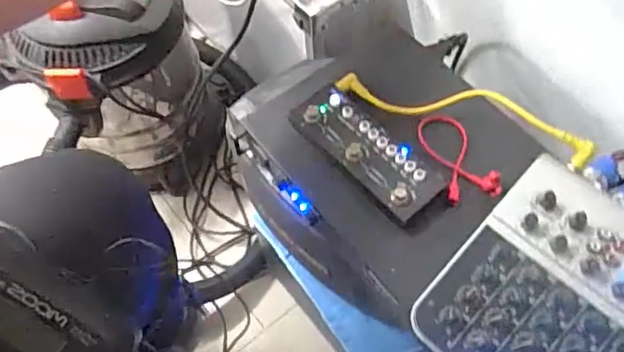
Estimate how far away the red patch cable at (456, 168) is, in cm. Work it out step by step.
Opposite edges: (450, 117), (490, 196)
Actual size ≈ 8.6 cm
Size in the image = √((490 − 450)² + (196 − 117)²) = 89 px
Focal length ≈ 560 px
Depth = focal length × actual size ÷ size in the image = 560 × 8.6 ÷ 89 = 54.1 cm
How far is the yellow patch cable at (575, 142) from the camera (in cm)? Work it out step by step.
Opposite edges: (349, 73), (594, 149)
Actual size ≈ 24.5 cm
Size in the image = √((594 − 349)² + (149 − 73)²) = 257 px
Depth = focal length × actual size ÷ size in the image = 560 × 24.5 ÷ 257 = 53.4 cm
